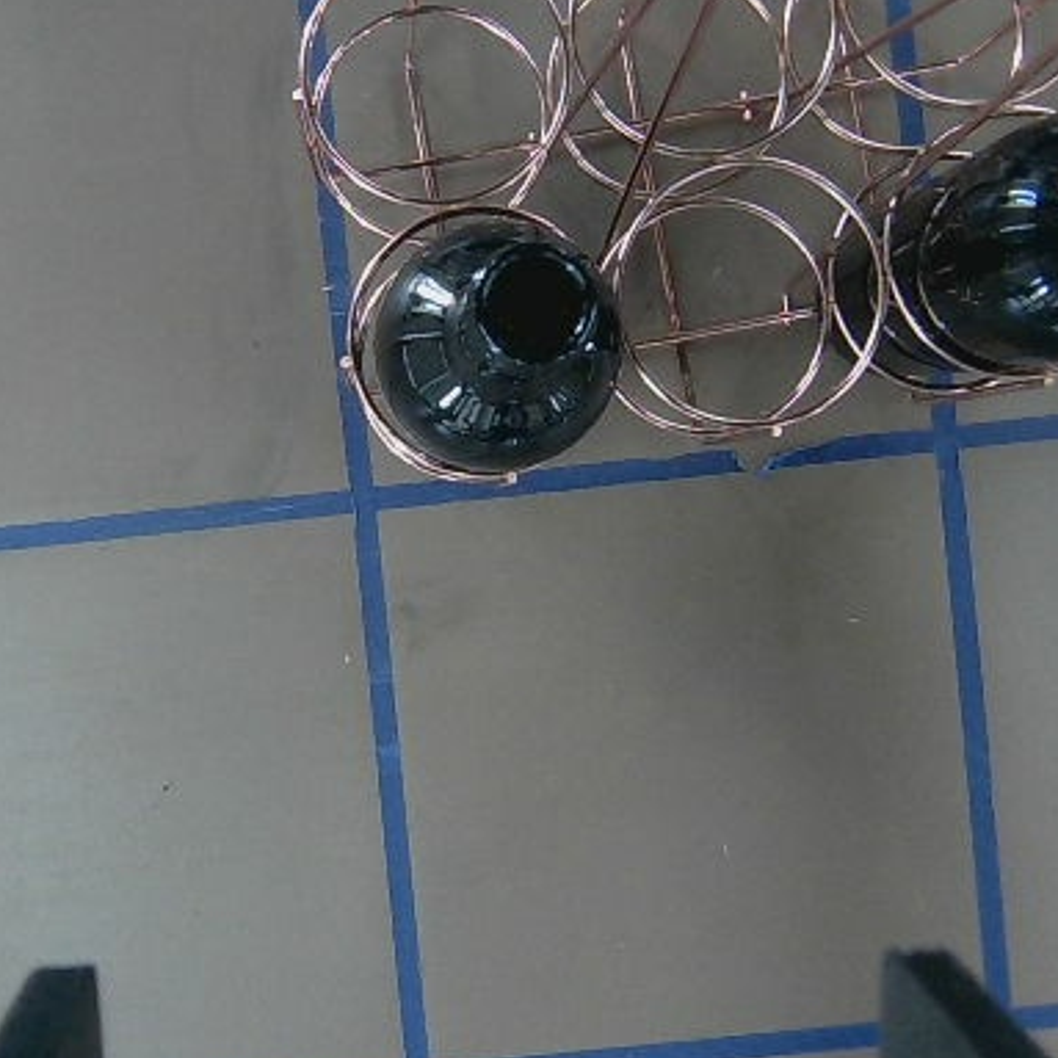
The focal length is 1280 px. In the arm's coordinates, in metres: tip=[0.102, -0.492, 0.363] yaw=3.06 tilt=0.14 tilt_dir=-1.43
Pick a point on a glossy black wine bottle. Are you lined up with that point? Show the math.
Glossy black wine bottle: pixel (495, 341)
Where the gripper would land: (449, 695)
Offset right in the image ≈ 0.009 m
Offset up in the image ≈ 0.100 m
Image right, in the arm's axes = (cos(yaw), sin(yaw)) = (cos(3.06), sin(3.06)) = (-0.997, 0.082)
Image up, in the arm's axes = (-sin(yaw), cos(yaw)) = (-0.082, -0.997)
Move = offset right * image right + offset up * image up = 0.009 * (-0.997, 0.082) + 0.100 * (-0.082, -0.997) = (-0.017, -0.099) m
New position = tip + move = (0.102, -0.492) + (-0.017, -0.099) = (0.085, -0.591) m
Distance to move = sqrt((-0.017)^2 + (-0.099)^2) = 0.100 m
Lined up (within 0.02 m)? 0.100 >= 0.02, so no
